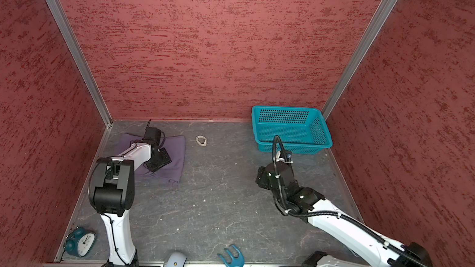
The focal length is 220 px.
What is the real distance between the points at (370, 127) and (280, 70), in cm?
43.8
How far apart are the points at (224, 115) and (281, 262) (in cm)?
75.5
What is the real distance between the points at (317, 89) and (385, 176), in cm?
50.2
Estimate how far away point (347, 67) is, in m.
1.000
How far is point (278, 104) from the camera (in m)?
1.176
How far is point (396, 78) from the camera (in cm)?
78.3
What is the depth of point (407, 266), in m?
0.404
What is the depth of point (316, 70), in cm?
102.4
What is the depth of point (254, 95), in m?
1.127
